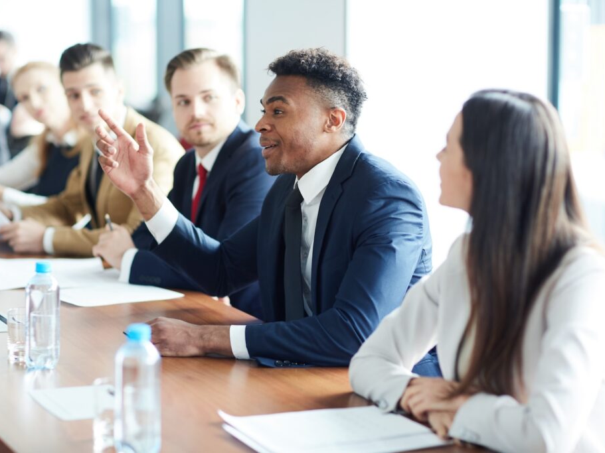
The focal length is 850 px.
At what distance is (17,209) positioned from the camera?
384cm

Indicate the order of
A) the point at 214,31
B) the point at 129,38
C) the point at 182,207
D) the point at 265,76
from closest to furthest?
the point at 182,207 < the point at 265,76 < the point at 214,31 < the point at 129,38

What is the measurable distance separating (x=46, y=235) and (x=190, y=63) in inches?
34.6

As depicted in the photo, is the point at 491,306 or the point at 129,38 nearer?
the point at 491,306

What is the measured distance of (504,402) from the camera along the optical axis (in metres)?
1.28

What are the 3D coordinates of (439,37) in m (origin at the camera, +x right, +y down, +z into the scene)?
(0.71, -0.97, 4.36)

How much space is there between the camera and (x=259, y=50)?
16.0 ft

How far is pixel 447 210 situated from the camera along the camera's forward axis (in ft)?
14.3

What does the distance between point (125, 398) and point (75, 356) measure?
2.03 ft

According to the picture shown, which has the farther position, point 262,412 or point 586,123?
point 586,123

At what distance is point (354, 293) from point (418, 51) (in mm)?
2923

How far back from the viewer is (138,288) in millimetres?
2532

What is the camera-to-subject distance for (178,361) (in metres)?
1.75

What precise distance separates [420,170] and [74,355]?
299 centimetres

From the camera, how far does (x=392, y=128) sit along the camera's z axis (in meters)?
4.59

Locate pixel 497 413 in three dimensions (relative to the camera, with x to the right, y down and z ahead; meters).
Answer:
(0.29, 0.28, 1.27)

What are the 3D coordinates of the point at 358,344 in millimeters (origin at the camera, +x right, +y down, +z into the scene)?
(117, 247, 1774)

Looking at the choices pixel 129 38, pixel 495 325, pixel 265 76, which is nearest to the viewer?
pixel 495 325

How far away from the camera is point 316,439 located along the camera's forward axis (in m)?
1.29

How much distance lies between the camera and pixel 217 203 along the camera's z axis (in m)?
2.95

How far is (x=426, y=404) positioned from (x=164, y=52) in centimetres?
665

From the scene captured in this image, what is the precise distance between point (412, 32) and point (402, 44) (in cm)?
8

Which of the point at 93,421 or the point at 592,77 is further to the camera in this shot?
the point at 592,77
